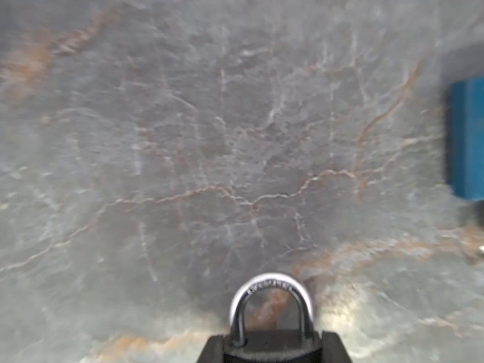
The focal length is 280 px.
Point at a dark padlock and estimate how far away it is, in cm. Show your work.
Location: (271, 360)
Edges: (224, 353), (321, 353)
Span in the image = 321 - 224 = 97 px
Physical span ≈ 2.9 cm
Distance = focal length · physical span / span in the image = 280 · 2.9 / 97 = 8.4 cm
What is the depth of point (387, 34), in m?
0.089
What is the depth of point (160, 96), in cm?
9.3
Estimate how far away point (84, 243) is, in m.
0.102
